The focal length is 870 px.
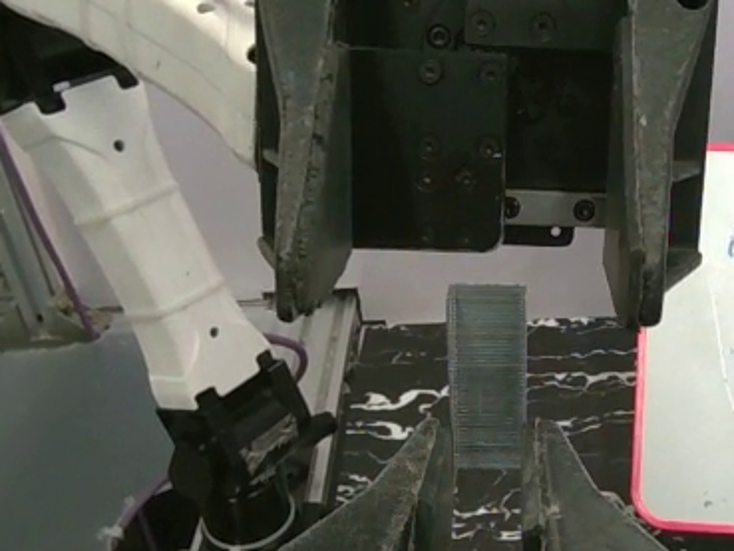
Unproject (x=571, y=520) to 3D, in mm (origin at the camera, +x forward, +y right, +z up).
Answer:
(91, 22, -27)

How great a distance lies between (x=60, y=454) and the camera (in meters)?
0.755

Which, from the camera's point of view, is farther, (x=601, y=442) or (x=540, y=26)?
(x=601, y=442)

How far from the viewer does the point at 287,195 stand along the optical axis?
0.538ft

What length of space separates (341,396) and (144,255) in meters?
0.292

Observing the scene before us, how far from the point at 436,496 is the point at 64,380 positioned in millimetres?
783

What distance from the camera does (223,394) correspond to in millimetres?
556

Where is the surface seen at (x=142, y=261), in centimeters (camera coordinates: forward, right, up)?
(52.9, -12.5, 0.7)

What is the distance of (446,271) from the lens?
34.86 inches

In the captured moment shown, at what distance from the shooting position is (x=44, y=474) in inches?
28.92

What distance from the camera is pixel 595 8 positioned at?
0.202 m

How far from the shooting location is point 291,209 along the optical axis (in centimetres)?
16.2

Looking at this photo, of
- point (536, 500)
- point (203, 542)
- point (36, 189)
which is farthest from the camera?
point (36, 189)

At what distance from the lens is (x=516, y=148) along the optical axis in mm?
219

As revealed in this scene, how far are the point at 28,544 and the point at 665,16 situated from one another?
631mm

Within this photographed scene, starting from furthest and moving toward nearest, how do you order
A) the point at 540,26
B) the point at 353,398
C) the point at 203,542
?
1. the point at 353,398
2. the point at 203,542
3. the point at 540,26

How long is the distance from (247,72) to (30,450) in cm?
51.1

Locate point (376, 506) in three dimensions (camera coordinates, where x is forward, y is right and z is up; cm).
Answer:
(10.1, 0.1, -2.7)

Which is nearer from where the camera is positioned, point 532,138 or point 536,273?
point 532,138

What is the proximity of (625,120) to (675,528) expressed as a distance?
0.464 metres

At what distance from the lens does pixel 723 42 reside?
0.728 m

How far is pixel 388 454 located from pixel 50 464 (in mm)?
273

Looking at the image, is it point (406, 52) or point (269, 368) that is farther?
point (269, 368)
